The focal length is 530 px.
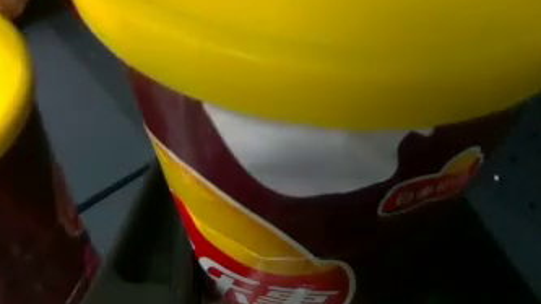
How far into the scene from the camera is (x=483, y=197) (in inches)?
14.50

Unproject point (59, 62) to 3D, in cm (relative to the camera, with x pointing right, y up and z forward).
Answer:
(-17.1, 7.2, 42.3)

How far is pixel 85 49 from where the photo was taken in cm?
43.4

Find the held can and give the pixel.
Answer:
(345, 62)

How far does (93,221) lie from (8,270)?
0.686 ft

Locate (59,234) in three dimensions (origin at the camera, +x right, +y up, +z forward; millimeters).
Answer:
(-59, -23, 146)

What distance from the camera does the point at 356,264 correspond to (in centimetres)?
7.3

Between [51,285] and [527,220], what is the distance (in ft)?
1.012

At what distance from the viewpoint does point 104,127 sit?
38.5 cm

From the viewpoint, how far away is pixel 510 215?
0.359m

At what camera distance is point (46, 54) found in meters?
0.429

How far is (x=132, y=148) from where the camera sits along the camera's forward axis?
0.374 m

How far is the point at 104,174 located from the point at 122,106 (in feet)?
0.208

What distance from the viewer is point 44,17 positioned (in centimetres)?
45.6
